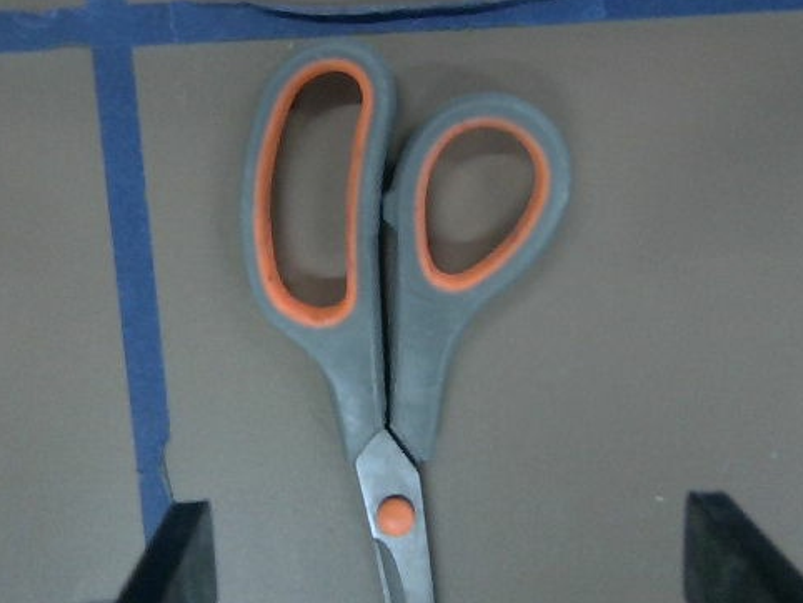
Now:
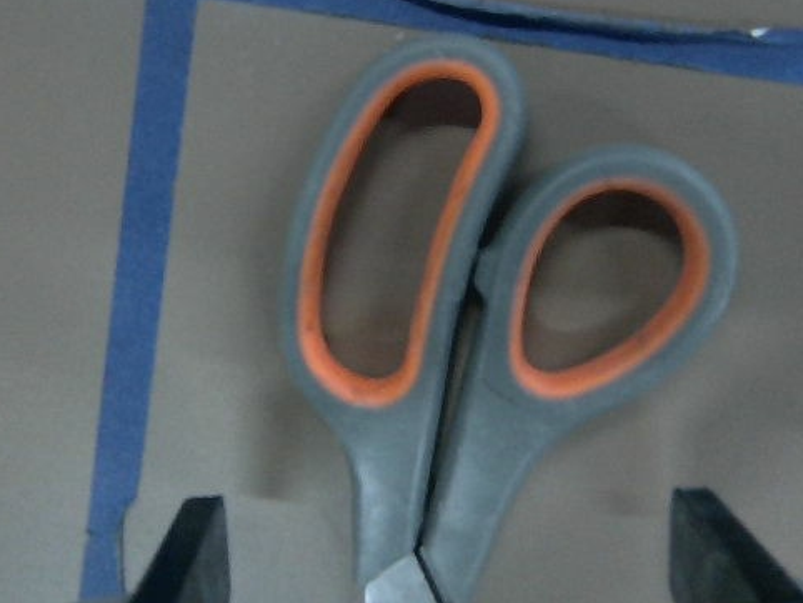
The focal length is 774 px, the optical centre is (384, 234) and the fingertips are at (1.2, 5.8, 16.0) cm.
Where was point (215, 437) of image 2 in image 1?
[219, 376]
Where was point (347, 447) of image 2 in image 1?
[318, 360]
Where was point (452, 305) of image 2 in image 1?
[371, 239]
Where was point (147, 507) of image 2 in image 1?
[179, 441]
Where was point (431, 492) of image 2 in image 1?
[388, 378]
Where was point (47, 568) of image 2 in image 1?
[112, 506]
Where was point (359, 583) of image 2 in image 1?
[350, 461]
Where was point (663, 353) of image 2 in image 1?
[531, 241]
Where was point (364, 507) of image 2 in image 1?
[340, 401]
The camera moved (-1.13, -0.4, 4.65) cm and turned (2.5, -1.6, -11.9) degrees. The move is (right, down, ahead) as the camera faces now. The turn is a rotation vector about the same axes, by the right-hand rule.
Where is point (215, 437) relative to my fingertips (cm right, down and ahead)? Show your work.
In image 1: (219, 376)
Lens distortion: small
Corrected for the turn = (219, 376) rotated by (-2.5, 1.6, 11.9) degrees = (211, 375)
Disparity in y = 375 − 437 = -62 px
Pixels from centre = 375 − 234 = 141 px
Depth = (focal length × move down − pixels from centre × move ahead) ÷ disparity = (774 × (-0.4) − 141 × 4.65) ÷ (-62) = (-309.6 − 655.65) ÷ (-62) = -965.25 ÷ (-62) = 15.6 cm
Right of the camera = (x − centre x) × depth ÷ focal length = (215 − 384) × 15.6 ÷ 774 = -3.4 cm
Down from the camera = (y − centre y) × depth ÷ focal length = (437 − 234) × 15.6 ÷ 774 = 4.1 cm
From the fingertips = (right, down, depth) − fingertips = (-3.4, 4.1, 15.6) − (1.2, 5.8, 16.0) = (-4.6, -1.7, -0.4) cm
Is that point where the fingertips would close? no
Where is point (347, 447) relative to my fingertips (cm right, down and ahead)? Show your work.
In image 1: (318, 360)
Lens distortion: small
Corrected for the turn = (318, 360) rotated by (-2.5, 1.6, 11.9) degrees = (311, 380)
Disparity in y = 380 − 447 = -67 px
Pixels from centre = 380 − 234 = 146 px
Depth = (focal length × move down − pixels from centre × move ahead) ÷ disparity = (774 × (-0.4) − 146 × 4.65) ÷ (-67) = (-309.6 − 678.9) ÷ (-67) = -988.5 ÷ (-67) = 14.8 cm
Right of the camera = (x − centre x) × depth ÷ focal length = (347 − 384) × 14.8 ÷ 774 = -0.7 cm
Down from the camera = (y − centre y) × depth ÷ focal length = (447 − 234) × 14.8 ÷ 774 = 4.1 cm
From the fingertips = (right, down, depth) − fingertips = (-0.7, 4.1, 14.8) − (1.2, 5.8, 16.0) = (-1.9, -1.7, -1.2) cm
Is that point where the fingertips would close? no
